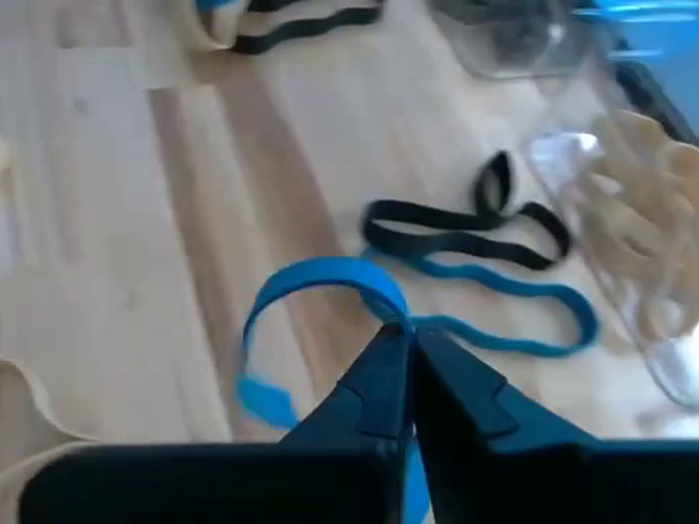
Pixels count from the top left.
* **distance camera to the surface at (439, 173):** 328 mm
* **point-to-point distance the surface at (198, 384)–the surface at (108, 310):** 59 mm
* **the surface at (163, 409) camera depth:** 224 mm
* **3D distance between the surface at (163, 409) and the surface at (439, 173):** 225 mm
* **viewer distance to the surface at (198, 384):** 232 mm
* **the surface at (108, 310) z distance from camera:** 238 mm
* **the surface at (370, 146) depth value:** 326 mm
